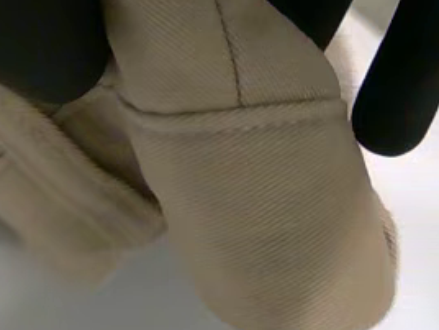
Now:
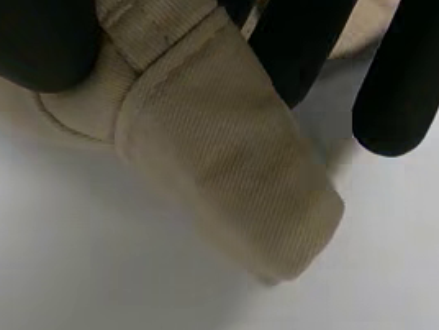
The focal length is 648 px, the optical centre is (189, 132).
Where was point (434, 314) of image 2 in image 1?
out of view
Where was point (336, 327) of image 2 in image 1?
out of view
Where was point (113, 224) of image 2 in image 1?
out of view
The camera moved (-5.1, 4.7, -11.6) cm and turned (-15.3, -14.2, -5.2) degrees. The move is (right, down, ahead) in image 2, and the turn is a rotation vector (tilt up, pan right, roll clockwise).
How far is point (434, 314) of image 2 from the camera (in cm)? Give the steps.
In image 1: out of view, so can't triangulate
Depth: about 24.9 cm
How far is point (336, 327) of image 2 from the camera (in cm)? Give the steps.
In image 1: out of view, so can't triangulate
Depth: about 22.9 cm
